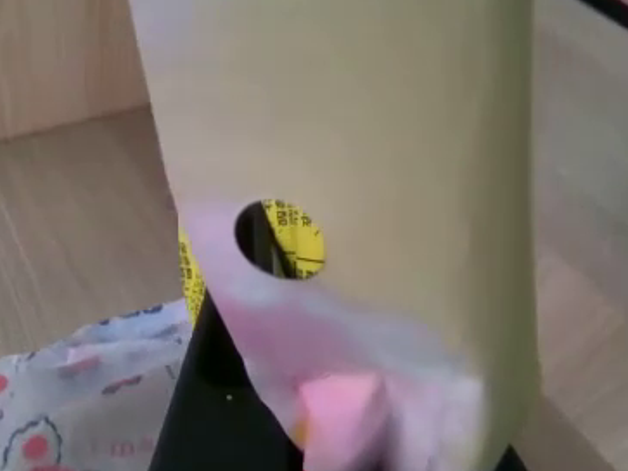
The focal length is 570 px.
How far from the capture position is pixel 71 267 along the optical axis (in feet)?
1.45

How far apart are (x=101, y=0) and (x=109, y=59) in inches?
2.37

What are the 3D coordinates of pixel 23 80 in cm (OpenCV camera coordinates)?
(-26.6, -14.2, 48.9)

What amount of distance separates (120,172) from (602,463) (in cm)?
46.8

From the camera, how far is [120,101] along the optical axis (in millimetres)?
567

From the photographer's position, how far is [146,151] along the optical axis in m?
0.55

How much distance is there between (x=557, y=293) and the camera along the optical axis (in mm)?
432

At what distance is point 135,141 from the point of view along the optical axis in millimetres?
552

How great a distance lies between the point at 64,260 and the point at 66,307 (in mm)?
46

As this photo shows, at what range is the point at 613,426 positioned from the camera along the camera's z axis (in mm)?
432

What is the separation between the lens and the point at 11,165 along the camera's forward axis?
495 mm

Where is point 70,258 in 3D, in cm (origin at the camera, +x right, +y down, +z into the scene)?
(-20.3, 1.9, 44.7)

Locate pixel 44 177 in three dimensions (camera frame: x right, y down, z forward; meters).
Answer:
(-0.249, -0.054, 0.495)

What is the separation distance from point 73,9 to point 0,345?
0.29 metres

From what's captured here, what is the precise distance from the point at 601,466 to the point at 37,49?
57.4 centimetres

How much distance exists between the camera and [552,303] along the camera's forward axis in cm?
43.9

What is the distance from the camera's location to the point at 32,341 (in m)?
0.39
